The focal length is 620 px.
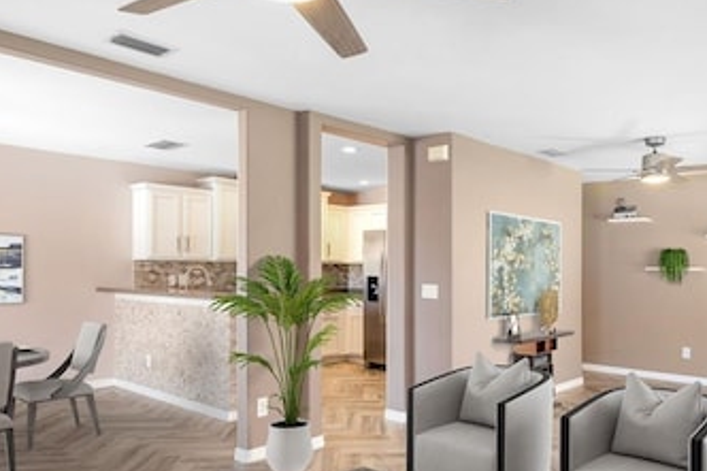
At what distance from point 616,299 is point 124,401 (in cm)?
583

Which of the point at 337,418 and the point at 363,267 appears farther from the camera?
the point at 363,267

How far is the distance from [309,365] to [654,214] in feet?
17.0

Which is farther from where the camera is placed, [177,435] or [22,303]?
[22,303]

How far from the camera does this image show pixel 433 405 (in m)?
3.65

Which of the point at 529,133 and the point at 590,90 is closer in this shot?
the point at 590,90

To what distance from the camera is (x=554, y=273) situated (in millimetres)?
6605

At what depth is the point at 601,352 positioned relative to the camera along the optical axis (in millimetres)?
7737

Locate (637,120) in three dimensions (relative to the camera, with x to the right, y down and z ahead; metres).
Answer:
(2.21, -0.88, 4.70)

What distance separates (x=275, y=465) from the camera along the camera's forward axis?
398cm

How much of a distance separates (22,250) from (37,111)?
6.16 feet

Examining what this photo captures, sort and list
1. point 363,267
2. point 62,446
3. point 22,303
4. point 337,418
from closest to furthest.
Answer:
point 62,446 < point 337,418 < point 22,303 < point 363,267

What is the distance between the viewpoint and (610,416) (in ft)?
10.1

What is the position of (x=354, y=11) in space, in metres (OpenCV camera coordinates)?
(0.02, -1.02, 3.01)

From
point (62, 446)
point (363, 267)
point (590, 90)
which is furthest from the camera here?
point (363, 267)

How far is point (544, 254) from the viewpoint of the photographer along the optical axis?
6444 millimetres

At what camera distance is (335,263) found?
369 inches

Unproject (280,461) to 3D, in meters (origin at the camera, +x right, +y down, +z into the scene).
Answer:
(-0.46, 1.46, 3.96)

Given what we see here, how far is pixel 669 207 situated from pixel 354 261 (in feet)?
14.4

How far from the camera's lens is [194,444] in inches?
190

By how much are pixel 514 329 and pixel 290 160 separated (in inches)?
109

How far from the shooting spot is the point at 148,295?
6.46 metres

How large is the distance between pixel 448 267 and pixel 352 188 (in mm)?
4139
